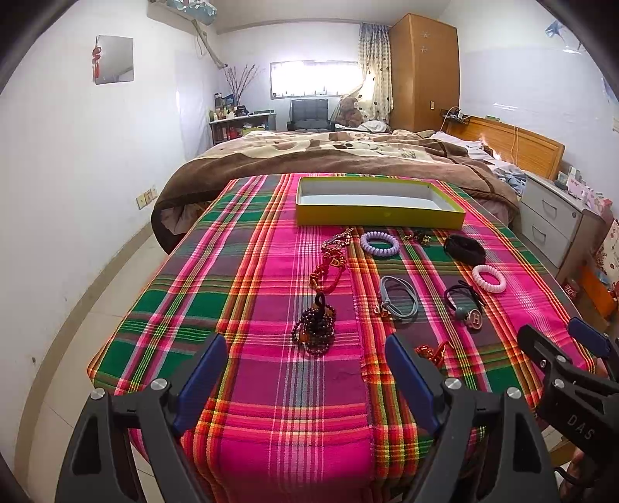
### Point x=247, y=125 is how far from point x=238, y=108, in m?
Roughly 0.282 meters in a straight line.

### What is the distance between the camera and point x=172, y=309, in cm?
21.5 centimeters.

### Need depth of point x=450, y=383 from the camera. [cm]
About 6.8 centimeters.

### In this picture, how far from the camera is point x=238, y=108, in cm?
Roughly 234.0 centimeters.

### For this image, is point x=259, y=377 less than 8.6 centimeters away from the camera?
No.

